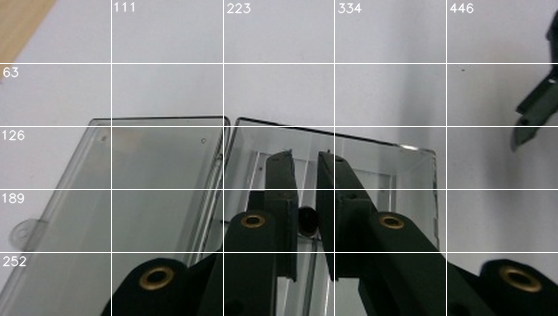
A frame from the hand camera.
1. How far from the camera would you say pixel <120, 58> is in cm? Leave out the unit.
25.2
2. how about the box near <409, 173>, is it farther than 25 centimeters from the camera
Nope
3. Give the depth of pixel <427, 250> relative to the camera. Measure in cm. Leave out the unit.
6.0
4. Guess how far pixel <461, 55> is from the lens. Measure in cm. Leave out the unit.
25.6
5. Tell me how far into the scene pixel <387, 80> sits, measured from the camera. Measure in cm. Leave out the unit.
24.5
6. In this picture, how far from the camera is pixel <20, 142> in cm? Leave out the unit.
21.9
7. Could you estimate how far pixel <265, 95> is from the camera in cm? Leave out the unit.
23.9
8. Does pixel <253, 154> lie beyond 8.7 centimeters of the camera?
Yep
